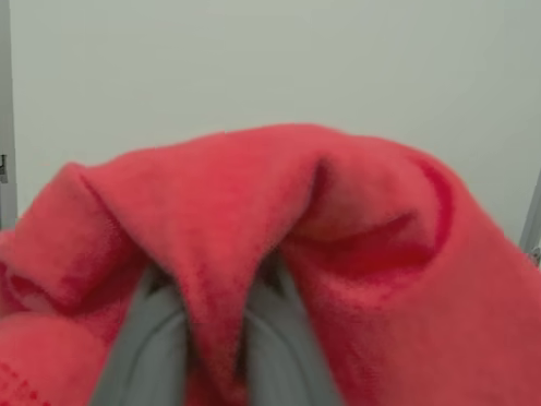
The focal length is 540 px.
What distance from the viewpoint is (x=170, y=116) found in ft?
2.133

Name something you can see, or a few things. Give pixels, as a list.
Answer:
- red clothing (379, 323)

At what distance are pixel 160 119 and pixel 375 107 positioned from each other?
35.1cm

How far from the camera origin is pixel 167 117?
0.649m

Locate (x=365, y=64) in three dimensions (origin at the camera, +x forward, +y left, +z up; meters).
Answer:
(0.786, -0.137, 0.202)

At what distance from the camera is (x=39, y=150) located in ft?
1.903

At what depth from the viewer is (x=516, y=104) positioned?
40.21 inches

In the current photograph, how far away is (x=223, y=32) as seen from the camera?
0.645 metres

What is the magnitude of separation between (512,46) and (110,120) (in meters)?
0.715

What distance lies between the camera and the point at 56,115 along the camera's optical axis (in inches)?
22.65

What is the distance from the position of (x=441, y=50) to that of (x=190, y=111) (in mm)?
438

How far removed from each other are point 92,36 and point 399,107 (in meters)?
0.498

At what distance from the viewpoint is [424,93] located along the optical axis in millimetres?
877

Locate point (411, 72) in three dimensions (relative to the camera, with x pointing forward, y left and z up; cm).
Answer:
(84.3, -21.7, 20.3)

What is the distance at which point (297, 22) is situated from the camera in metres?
0.695
